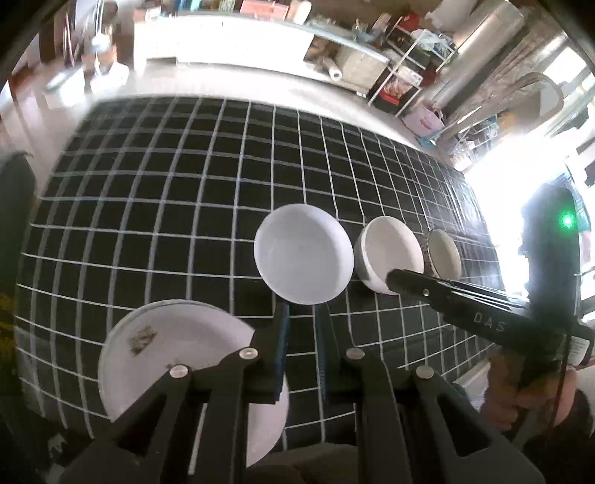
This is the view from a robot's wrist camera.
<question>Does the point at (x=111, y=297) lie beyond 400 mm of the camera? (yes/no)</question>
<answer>No</answer>
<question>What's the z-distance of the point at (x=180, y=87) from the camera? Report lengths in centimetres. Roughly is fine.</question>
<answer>It's roughly 90 cm from the lens.</answer>
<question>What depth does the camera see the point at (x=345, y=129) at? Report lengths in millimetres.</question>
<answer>Roughly 458 mm from the viewpoint.</answer>
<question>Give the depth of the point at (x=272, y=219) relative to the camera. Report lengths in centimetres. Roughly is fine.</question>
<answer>Estimated at 25 cm.</answer>
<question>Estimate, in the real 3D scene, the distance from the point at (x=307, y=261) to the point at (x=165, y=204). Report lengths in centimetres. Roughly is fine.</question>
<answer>Looks like 20 cm.</answer>
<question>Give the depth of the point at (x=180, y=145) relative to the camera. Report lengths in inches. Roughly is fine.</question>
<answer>It's about 12 in away.</answer>
